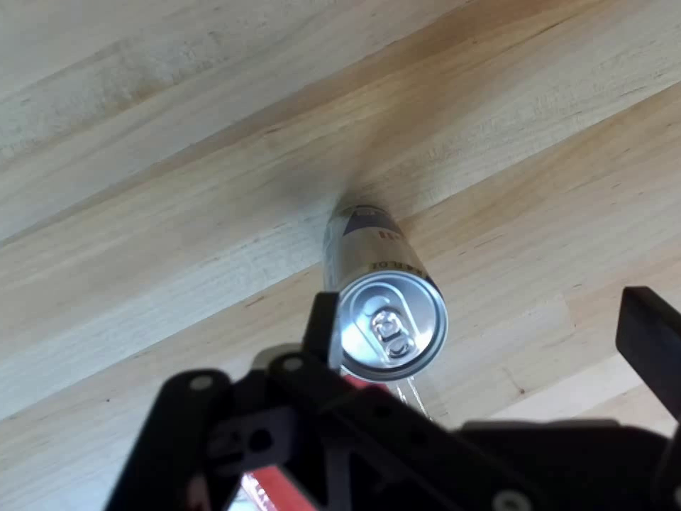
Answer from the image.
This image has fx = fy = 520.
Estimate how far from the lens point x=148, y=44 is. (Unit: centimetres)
Point x=148, y=44 sits about 30.6cm away.
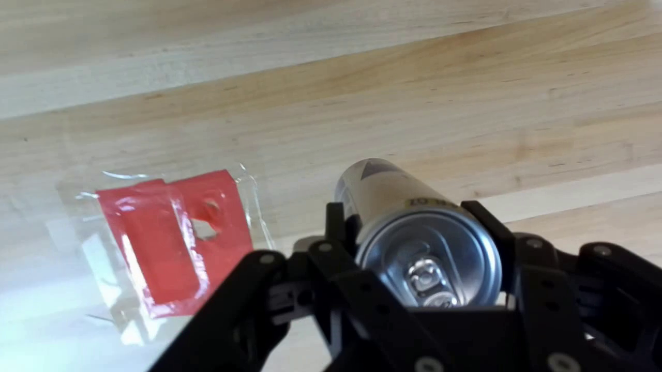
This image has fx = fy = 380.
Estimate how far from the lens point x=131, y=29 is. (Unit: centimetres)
Point x=131, y=29 sits about 31.9cm away.
